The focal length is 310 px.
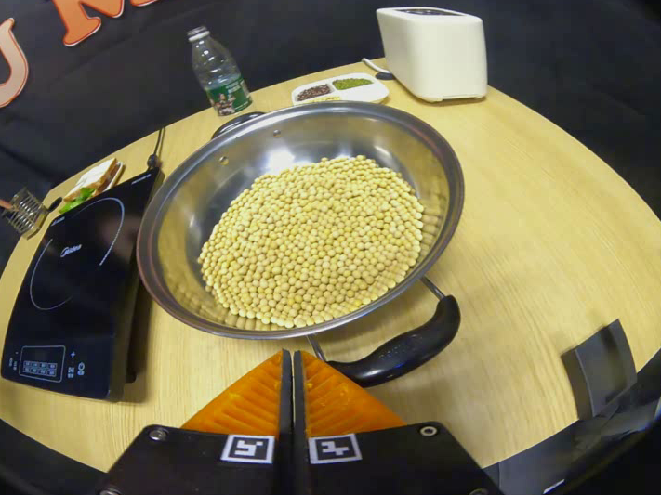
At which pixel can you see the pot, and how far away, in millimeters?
(297,219), 249 millimeters

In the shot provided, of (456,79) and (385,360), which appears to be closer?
(385,360)

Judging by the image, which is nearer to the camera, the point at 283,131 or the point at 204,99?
the point at 283,131

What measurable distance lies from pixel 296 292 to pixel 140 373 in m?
0.164

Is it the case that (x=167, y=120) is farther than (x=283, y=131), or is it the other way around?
(x=167, y=120)

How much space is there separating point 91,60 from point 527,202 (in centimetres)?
87.1

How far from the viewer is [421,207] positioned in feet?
0.717

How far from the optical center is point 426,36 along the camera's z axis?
27.1cm

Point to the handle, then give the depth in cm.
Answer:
(403, 344), 14.0 cm

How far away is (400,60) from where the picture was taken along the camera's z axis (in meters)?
0.375

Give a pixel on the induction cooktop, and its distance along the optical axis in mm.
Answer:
(74,294), 209 mm

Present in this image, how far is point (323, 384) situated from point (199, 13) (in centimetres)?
75.9

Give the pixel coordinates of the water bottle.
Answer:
[219,72]

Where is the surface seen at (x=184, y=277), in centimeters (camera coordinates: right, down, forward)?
(-11.3, 2.8, 21.2)

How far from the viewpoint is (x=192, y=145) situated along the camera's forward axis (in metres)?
0.467

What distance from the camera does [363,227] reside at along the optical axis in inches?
8.98

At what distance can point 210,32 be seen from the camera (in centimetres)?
45.8

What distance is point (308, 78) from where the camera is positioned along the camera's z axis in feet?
1.828

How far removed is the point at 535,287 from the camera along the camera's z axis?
18.2 centimetres

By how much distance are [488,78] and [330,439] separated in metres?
0.947

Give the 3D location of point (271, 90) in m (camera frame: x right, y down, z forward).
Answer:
(-0.118, -0.388, 0.557)
